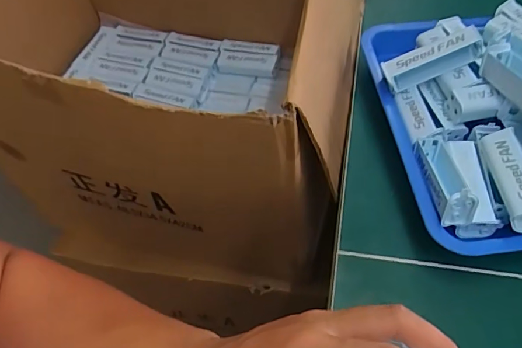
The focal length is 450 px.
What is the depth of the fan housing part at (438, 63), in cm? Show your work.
Opposite edges: (386, 80), (482, 39)
Actual span ≈ 11.1 cm
Apparent span = √((482 − 386)² + (80 − 39)²) = 104 px
Depth = focal length × actual span / apparent span = 450 × 11.1 / 104 = 48.0 cm
